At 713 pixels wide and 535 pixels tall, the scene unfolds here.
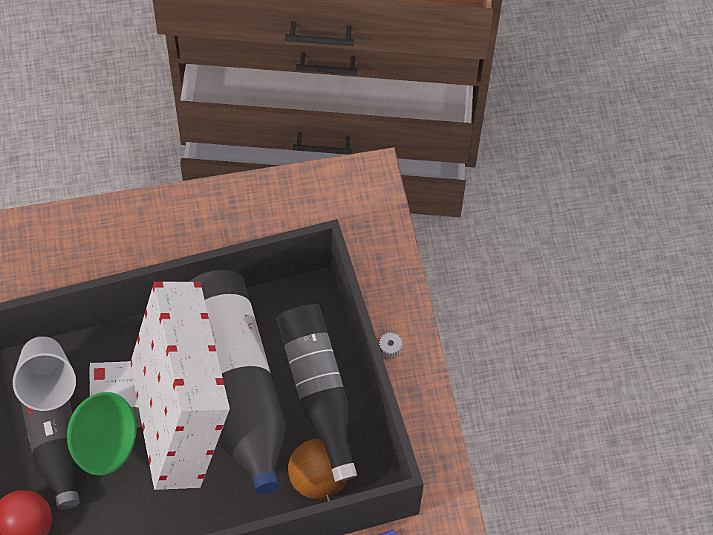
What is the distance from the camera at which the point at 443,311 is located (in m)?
3.205

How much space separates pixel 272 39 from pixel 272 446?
82.0 cm

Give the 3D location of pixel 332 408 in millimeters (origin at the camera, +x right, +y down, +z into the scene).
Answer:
(-31, 182, 2224)

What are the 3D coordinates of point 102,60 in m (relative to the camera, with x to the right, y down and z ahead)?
(-0.509, -0.415, 3.441)

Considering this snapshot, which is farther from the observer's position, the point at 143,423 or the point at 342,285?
the point at 342,285

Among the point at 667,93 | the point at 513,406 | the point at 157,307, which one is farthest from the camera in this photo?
the point at 667,93

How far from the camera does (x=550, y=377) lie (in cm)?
314.9

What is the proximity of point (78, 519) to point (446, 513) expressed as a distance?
0.492m

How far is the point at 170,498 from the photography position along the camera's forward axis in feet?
7.553

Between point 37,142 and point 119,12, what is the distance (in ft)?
1.116

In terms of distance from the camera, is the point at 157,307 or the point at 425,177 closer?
the point at 157,307

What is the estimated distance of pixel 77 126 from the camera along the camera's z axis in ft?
11.058

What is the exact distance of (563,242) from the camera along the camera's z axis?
327.5 centimetres

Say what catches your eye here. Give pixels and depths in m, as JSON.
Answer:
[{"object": "cup", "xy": [43, 375], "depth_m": 2.304}, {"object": "bottle", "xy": [244, 380], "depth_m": 2.203}]

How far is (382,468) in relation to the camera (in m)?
2.327

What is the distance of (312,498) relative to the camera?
2.276 metres

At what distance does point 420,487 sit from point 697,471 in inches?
40.10

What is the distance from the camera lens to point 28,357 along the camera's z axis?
7.226 ft
